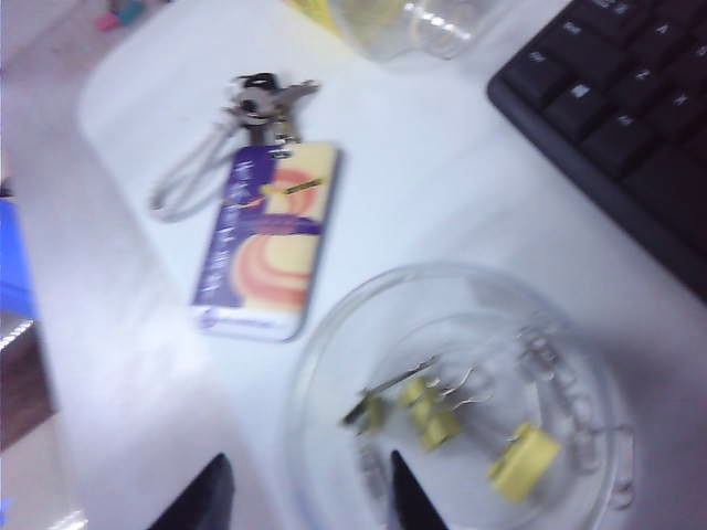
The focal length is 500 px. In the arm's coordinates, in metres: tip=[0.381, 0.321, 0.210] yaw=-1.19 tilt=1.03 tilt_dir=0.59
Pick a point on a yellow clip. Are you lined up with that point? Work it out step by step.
Yellow clip: at (528, 455)
Where the gripper would land if it went straight down: (441, 483)
Error right in the image: about 0.035 m
Error up in the image: about 0.009 m
Image right, in the arm's axes = (cos(yaw), sin(yaw)) = (cos(-1.19), sin(-1.19)) = (0.372, -0.928)
Image up, in the arm's axes = (-sin(yaw), cos(yaw)) = (0.928, 0.372)
Move = error right * image right + error up * image up = 0.035 * (0.372, -0.928) + 0.009 * (0.928, 0.372) = (0.021, -0.029) m
New position = tip + move = (0.381, 0.321) + (0.021, -0.029) = (0.402, 0.292) m
Length of the move = sqrt(0.021^2 + (-0.029)^2) = 0.036 m
Lined up (within 0.02 m)? 0.036 >= 0.02, so no
